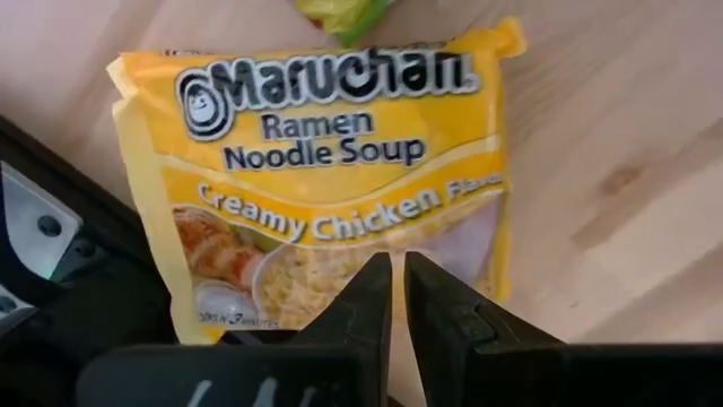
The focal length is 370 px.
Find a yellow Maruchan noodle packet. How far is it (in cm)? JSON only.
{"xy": [314, 158], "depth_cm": 11.8}
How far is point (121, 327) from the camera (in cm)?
12.8
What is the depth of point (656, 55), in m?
0.127
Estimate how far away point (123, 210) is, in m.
0.160
